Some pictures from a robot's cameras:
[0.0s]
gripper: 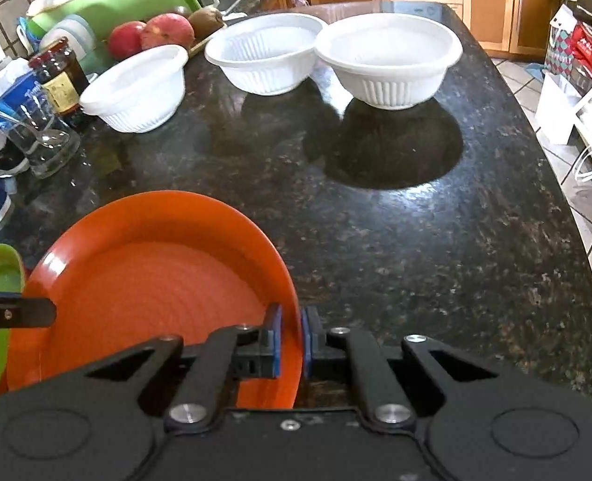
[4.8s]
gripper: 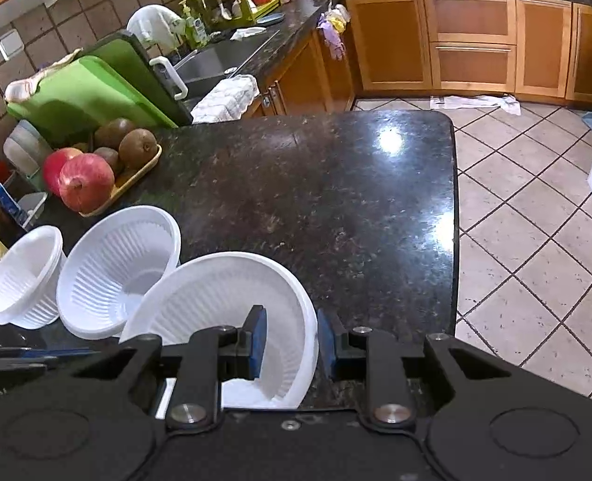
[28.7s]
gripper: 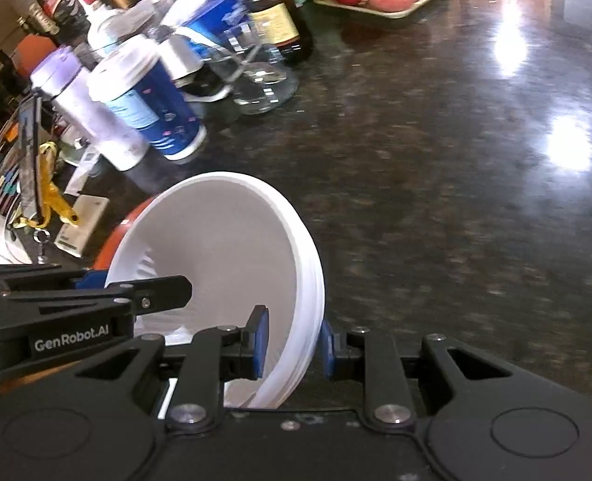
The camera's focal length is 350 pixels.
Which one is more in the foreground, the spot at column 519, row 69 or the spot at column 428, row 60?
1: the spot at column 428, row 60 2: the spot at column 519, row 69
2
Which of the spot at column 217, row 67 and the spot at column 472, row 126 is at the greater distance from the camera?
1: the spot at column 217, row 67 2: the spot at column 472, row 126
1
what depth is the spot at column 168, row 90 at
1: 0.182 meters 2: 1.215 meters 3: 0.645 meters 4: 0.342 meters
4
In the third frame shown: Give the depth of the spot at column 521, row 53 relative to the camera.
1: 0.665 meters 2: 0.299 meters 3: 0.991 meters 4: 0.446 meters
2
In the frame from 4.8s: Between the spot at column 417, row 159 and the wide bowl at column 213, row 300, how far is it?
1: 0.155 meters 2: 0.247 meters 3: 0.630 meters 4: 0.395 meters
2
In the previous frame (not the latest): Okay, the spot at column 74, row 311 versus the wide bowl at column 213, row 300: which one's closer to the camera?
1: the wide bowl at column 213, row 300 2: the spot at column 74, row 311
1
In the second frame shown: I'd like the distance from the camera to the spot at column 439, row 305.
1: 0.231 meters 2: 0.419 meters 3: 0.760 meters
1
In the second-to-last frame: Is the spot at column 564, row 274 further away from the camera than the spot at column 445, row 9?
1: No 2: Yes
1
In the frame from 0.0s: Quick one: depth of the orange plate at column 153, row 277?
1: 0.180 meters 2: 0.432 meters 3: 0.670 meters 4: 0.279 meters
1
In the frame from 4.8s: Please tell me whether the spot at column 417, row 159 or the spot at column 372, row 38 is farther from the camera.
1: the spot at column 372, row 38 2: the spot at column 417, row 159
1
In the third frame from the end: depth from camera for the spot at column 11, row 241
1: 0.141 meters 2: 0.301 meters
2
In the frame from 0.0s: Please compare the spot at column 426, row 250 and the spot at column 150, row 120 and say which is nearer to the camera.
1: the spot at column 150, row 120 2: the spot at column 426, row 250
2
